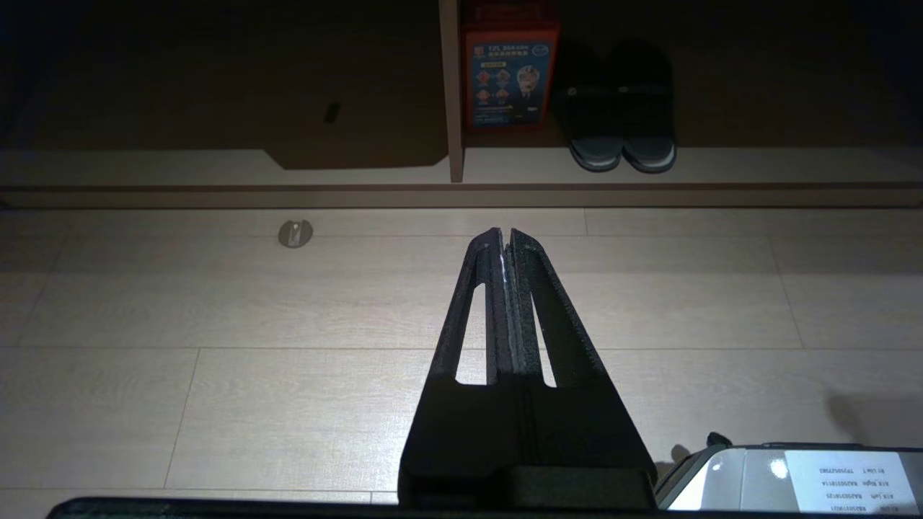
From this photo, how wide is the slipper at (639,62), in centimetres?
Approximately 10.1 centimetres.
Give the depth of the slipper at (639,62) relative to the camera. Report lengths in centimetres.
80.9 centimetres or so.
